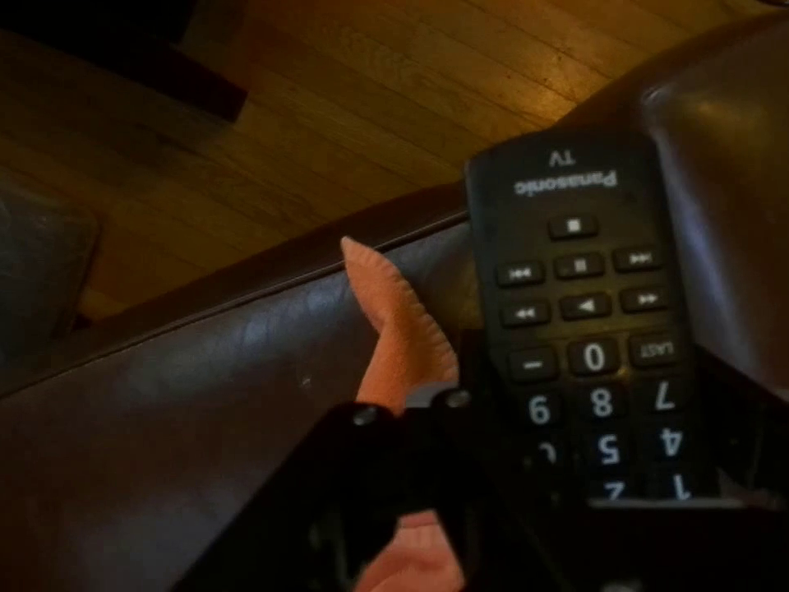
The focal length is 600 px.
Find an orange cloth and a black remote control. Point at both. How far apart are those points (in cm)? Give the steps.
Orange cloth: at (412, 566), depth ≈ 35.8 cm
Black remote control: at (588, 335), depth ≈ 14.5 cm
Gap in the image plane ≈ 16.1 cm
Depth gap = 35.8 − 14.5 = 21.3 cm
Total distance = √(gap in the image plane² + depth gap²) = √(16.1² + 21.3²) = 26.7 cm
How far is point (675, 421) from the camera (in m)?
0.14
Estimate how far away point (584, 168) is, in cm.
15.2
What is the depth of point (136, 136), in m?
0.88
